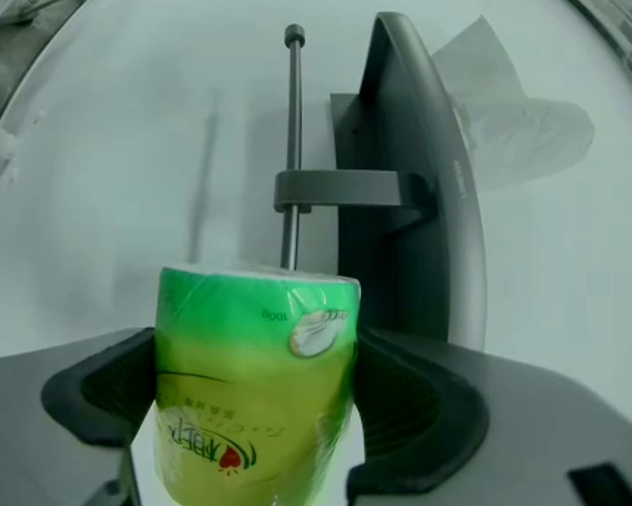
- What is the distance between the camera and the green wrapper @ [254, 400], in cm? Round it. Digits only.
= 6
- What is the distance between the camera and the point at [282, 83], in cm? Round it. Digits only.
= 21
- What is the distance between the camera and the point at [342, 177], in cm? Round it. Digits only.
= 11
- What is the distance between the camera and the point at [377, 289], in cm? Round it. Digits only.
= 18
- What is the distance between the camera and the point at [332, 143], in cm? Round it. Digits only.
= 20
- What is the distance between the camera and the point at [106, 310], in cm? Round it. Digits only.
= 16
